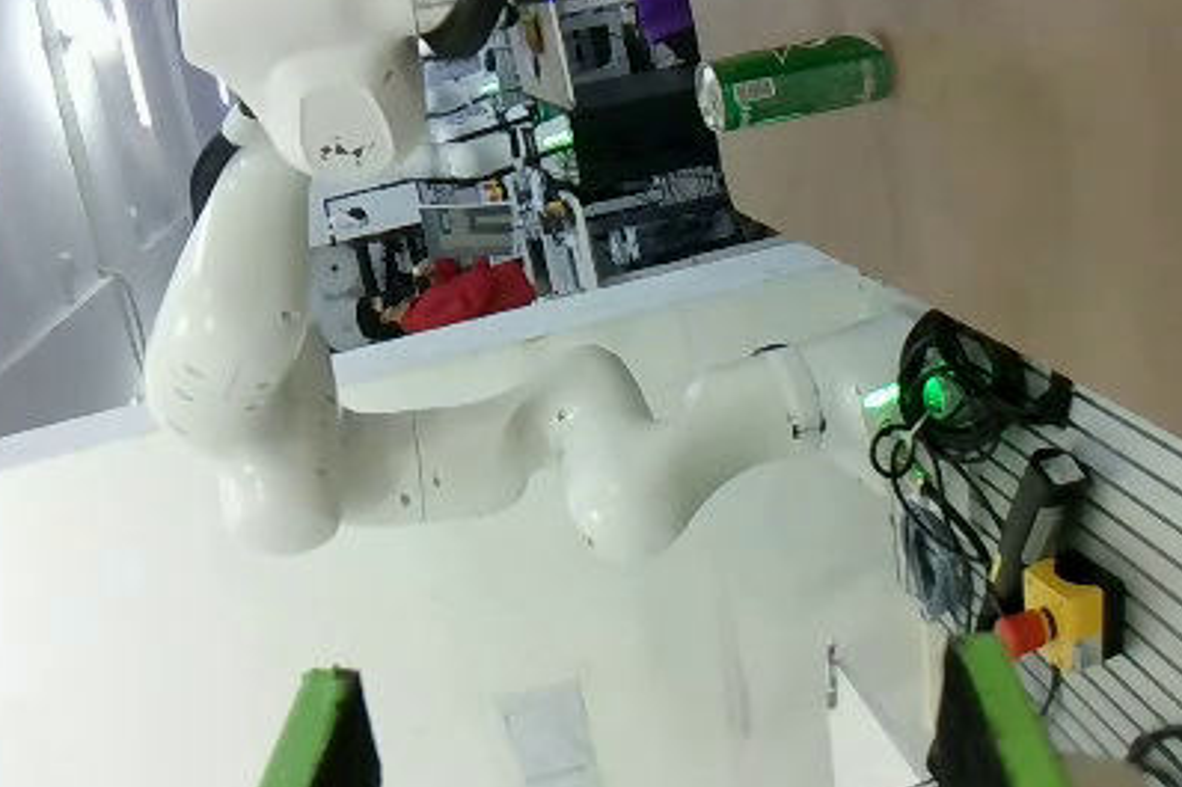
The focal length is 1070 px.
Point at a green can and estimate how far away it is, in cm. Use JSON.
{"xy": [767, 87], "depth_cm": 71.0}
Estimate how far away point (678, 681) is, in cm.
226.9
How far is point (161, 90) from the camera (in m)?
5.53
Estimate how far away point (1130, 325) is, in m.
0.52
